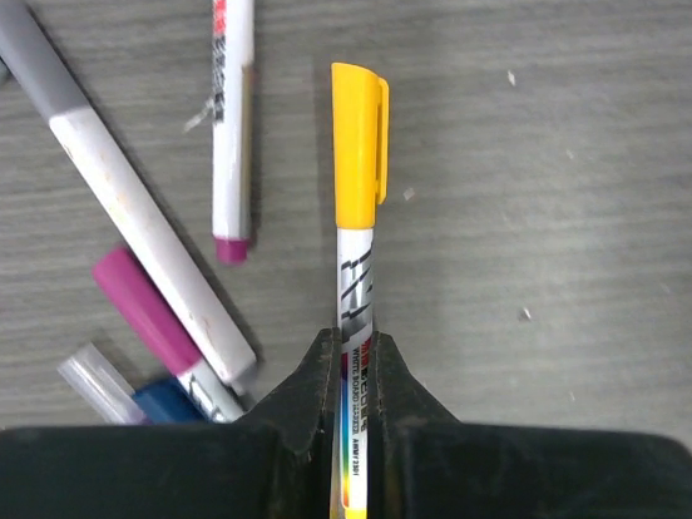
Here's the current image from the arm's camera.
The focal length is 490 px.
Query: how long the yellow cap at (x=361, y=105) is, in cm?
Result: 4.1 centimetres
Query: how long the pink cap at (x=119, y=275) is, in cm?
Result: 4.0 centimetres
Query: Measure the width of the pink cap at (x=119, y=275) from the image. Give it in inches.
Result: 0.5 inches
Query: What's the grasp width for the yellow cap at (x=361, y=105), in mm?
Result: 14 millimetres
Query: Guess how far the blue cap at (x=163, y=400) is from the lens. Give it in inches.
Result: 6.0 inches
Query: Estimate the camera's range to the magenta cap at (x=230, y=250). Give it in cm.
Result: 14.1 centimetres
